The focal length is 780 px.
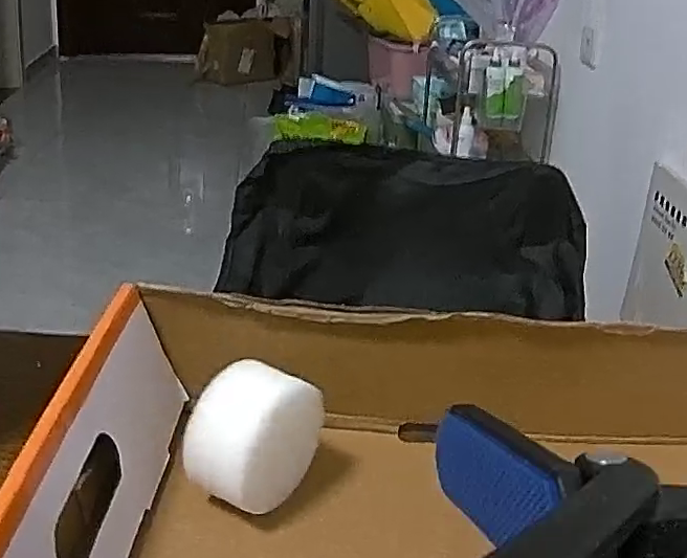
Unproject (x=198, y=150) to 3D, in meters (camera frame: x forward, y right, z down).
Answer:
(2.988, -0.560, -0.501)

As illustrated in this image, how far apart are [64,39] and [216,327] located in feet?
14.852

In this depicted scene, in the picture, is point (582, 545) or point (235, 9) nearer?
point (582, 545)

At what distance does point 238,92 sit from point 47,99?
94.5 cm

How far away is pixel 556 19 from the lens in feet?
6.016

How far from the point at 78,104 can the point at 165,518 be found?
138.94 inches

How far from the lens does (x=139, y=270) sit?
6.866 ft

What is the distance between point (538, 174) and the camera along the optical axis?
1071mm

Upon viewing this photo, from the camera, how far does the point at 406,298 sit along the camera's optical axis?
44.46 inches

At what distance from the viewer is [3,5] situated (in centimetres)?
333.5

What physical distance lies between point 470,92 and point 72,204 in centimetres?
136.9

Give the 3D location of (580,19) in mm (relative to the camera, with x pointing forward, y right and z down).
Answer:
(1702, 572, -584)

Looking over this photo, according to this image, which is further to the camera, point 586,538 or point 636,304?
point 636,304

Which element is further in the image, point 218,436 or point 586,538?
point 218,436

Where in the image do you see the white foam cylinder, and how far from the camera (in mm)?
(252, 437), 302 mm

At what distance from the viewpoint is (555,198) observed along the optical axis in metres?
1.074

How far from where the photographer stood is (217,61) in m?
3.916

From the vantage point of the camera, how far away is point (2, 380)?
0.393m
